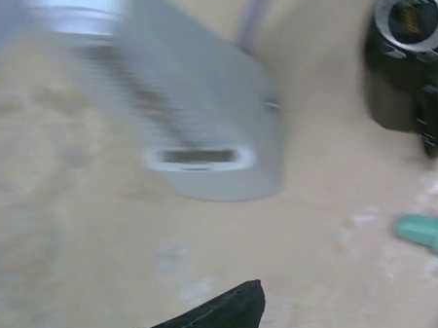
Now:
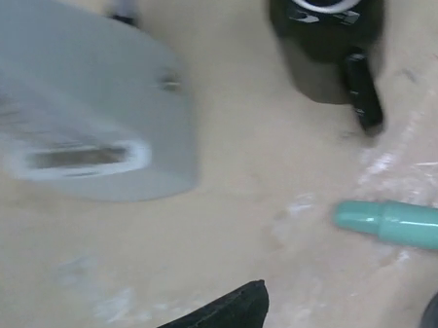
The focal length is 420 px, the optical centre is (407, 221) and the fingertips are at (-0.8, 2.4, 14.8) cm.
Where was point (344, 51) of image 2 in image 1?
[420, 84]
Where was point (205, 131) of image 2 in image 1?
[291, 148]
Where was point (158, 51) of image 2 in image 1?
[268, 77]
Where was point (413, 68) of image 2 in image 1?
out of view
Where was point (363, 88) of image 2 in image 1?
[431, 117]
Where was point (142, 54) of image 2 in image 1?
[259, 78]
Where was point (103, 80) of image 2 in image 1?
[233, 92]
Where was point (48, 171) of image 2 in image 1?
[172, 165]
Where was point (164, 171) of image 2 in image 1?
[262, 173]
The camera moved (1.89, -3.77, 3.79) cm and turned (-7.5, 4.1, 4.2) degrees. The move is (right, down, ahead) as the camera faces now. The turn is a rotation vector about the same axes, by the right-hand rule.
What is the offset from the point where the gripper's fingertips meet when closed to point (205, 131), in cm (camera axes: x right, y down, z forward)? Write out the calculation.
Match in image 1: (291, 148)
Lens distortion: small
Without the rotation = (291, 148) rotated by (7.5, -4.1, -4.2) degrees = (246, 98)
Parallax in x = 246 - 205 = 41 px
Pixels from centre = 246 - 407 = -161 px
Depth = (focal length · move right - pixels from centre · move ahead) / parallax = (420 · 1.89 - (-161) · 3.79) / 41 = (793.8 - (-610.19)) / 41 = 1403.99 / 41 = 34.2 cm
Right of the camera = (x - centre x) · depth / focal length = (205 - 407) · 34.2 / 420 = -16.4 cm
Down from the camera = (y - centre y) · depth / focal length = (131 - 221) · 34.2 / 420 = -7.3 cm
From the fingertips = (right, down, depth) - fingertips = (-16.4, -7.3, 34.2) - (-0.8, 2.4, 14.8) = (-15.6, -9.7, 19.4) cm
Is that point where the fingertips would close? no
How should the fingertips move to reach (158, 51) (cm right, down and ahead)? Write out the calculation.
Match in image 1: (268, 77)
Lens distortion: small
Without the rotation = (268, 77) rotated by (7.5, -4.1, -4.2) degrees = (212, 20)
Parallax in x = 212 - 158 = 54 px
Pixels from centre = 212 - 407 = -195 px
Depth = (focal length · move right - pixels from centre · move ahead) / parallax = (420 · 1.89 - (-195) · 3.79) / 54 = (793.8 - (-739.05)) / 54 = 1532.85 / 54 = 28.4 cm
Right of the camera ≈ -17.1 cm
Down from the camera ≈ -11.7 cm
From the fingertips = (right, down, depth) - fingertips = (-17.1, -11.7, 28.4) - (-0.8, 2.4, 14.8) = (-16.3, -14.1, 13.6) cm
Is that point where the fingertips would close? no
